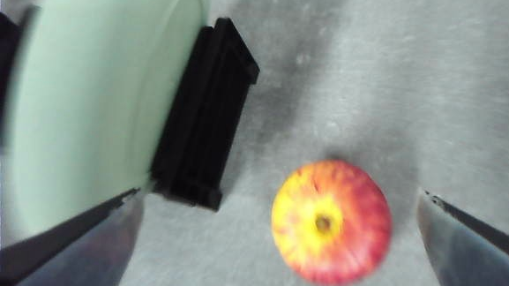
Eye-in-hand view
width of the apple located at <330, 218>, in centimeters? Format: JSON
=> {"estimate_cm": 6.6}
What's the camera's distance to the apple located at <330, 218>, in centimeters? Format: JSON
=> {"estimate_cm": 22.0}
